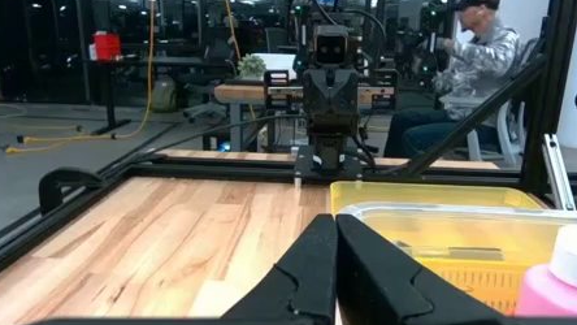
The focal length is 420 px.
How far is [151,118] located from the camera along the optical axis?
516.6 centimetres

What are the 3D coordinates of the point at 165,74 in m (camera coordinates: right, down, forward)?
(-1.515, -1.086, 5.249)

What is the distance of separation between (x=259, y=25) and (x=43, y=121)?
9.028 feet

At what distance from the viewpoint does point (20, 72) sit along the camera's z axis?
527.8cm

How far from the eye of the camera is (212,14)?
505.7cm

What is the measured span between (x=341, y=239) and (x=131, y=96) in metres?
5.71

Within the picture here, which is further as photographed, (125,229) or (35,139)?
(35,139)

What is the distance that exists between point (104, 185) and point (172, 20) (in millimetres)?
4803

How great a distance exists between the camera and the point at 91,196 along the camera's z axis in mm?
661

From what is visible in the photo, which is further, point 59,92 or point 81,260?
point 59,92

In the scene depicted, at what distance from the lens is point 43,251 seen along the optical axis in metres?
0.52

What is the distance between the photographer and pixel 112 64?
14.530ft

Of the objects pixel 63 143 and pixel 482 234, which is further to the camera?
pixel 63 143

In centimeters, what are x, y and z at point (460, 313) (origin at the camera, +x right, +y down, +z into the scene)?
(2.4, 2.1, 5.8)

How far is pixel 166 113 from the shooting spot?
17.589ft

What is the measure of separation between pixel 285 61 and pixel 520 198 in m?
1.92

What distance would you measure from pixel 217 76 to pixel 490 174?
4743 mm

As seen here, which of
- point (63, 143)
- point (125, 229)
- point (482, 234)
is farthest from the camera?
point (63, 143)

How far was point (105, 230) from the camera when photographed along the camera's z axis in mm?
578

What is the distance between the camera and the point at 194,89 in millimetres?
5326

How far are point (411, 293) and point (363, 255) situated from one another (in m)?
0.02

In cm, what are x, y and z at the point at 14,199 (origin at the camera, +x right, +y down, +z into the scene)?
(-184.4, 25.0, 287.3)

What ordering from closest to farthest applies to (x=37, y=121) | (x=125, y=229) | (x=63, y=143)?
(x=125, y=229) → (x=63, y=143) → (x=37, y=121)
